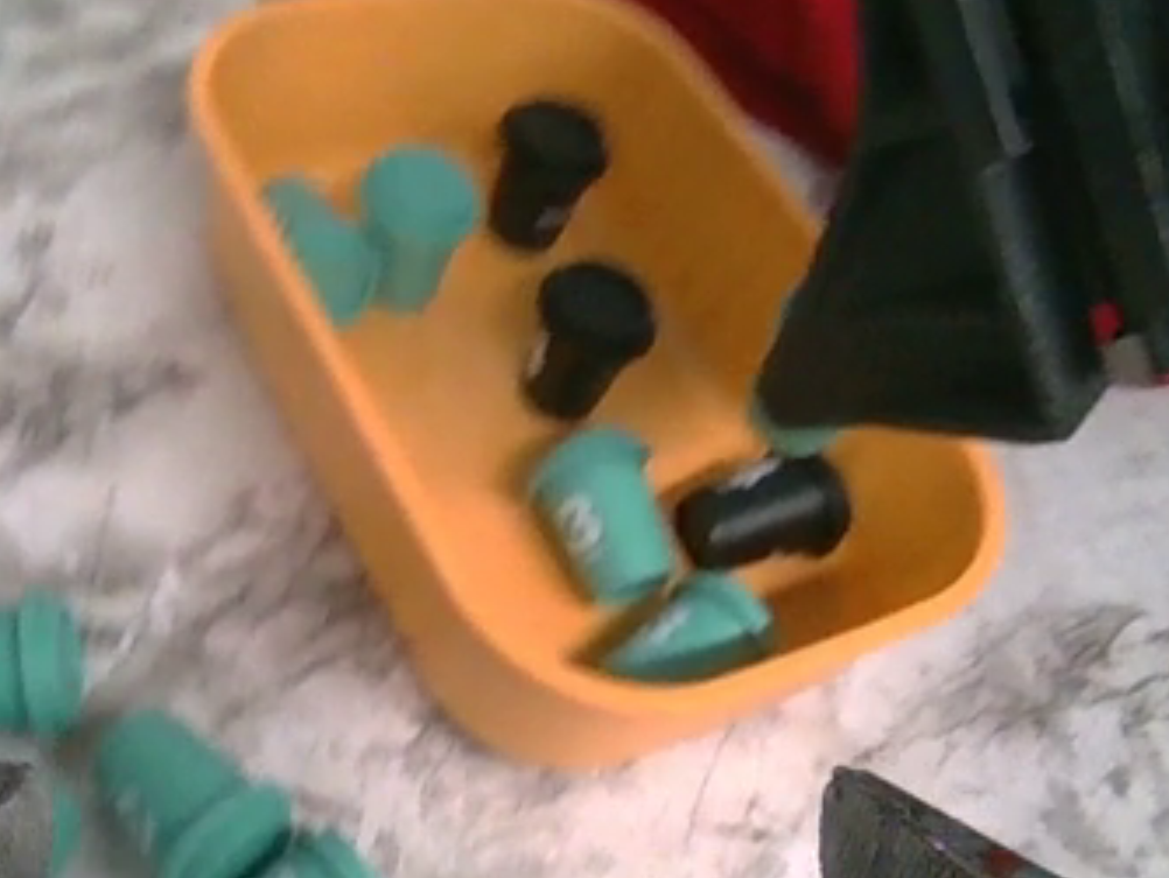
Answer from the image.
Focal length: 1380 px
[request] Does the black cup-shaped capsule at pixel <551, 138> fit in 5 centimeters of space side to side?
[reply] Yes
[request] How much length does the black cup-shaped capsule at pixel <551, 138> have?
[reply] 4.5 centimeters
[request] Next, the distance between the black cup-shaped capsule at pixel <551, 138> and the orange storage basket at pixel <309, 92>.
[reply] 7.5 centimeters
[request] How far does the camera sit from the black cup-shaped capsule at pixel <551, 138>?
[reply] 42.1 centimeters
